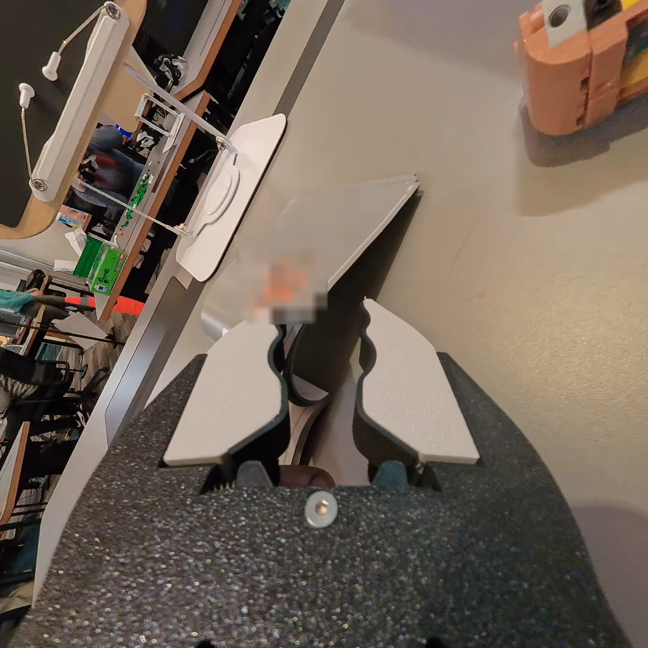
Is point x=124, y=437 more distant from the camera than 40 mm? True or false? true
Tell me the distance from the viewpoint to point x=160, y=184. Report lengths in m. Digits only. 1.312
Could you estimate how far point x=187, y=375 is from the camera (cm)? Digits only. 8.4
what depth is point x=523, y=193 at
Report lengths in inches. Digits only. 5.2
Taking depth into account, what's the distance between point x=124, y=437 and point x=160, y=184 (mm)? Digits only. 1609
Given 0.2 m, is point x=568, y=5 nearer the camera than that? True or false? true
